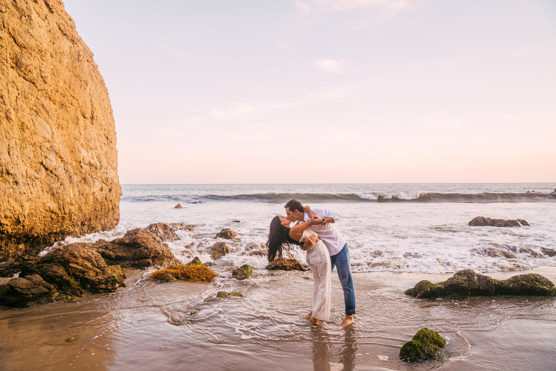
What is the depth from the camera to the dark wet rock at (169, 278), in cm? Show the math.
Edge pixels: (159, 281), (176, 279)
Real size across the view: about 34.4 cm
Size in pixels = sqrt((176 - 159)^2 + (281 - 279)^2) = 17 px
Focal length: about 280 px
Depth = focal length * real size / size in pixels = 280 * 34.4 / 17 = 566.6 cm
